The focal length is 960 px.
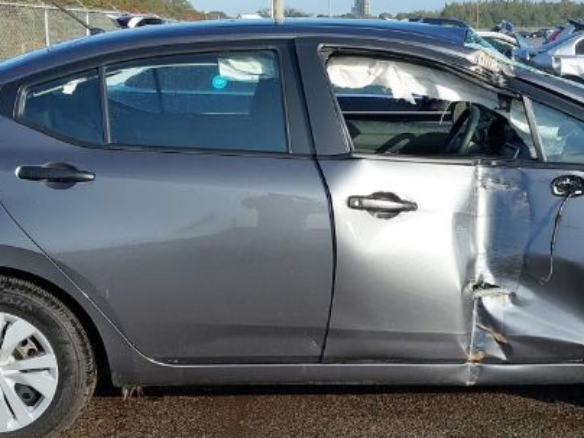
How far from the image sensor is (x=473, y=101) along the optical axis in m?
3.95

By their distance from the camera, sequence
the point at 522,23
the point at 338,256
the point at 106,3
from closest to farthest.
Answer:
the point at 338,256 < the point at 106,3 < the point at 522,23

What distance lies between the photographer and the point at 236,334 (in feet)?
12.3

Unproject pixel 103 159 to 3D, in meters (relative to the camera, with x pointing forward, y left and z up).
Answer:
(3.71, 0.72, 0.23)

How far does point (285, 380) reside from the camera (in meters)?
3.85

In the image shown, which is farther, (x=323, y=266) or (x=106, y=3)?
(x=106, y=3)

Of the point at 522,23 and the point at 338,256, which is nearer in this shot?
the point at 338,256

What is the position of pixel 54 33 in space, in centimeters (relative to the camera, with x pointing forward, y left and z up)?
(2389, 582, 453)

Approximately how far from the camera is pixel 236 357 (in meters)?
3.78

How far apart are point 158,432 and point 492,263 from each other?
1.55 m

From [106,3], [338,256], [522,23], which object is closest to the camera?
[338,256]

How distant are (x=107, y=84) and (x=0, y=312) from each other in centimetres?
98

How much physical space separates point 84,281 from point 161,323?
0.33 metres

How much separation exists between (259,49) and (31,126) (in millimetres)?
940

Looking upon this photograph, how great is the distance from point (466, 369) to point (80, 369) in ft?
4.94

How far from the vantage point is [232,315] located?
146 inches

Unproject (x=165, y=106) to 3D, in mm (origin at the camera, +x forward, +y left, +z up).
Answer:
(3842, 500, 446)

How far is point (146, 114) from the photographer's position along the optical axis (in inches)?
150

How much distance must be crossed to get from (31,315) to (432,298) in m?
1.54

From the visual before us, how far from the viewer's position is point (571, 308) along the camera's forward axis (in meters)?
3.74

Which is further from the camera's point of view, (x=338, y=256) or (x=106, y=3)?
(x=106, y=3)

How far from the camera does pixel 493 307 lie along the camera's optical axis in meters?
3.72

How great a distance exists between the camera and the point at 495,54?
13.0 feet
